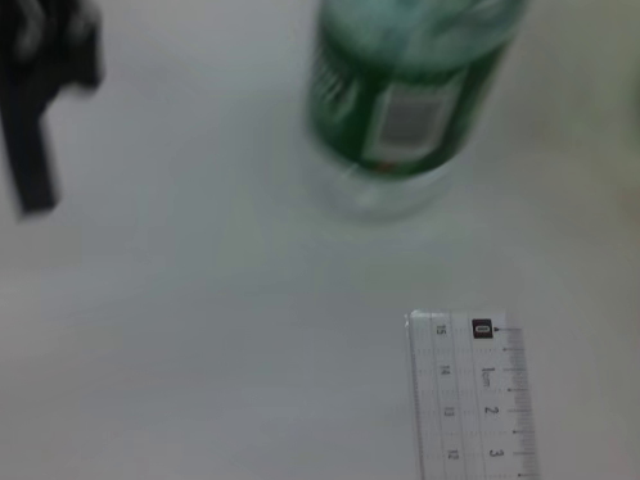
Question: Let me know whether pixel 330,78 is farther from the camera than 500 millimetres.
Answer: no

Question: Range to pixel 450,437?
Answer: 248 millimetres

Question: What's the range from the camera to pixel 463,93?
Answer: 229 millimetres

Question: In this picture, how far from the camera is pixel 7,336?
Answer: 248 millimetres

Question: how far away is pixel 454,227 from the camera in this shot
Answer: 285 millimetres

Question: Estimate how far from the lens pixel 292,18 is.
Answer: 325 millimetres

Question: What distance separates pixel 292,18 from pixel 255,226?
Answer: 100 millimetres

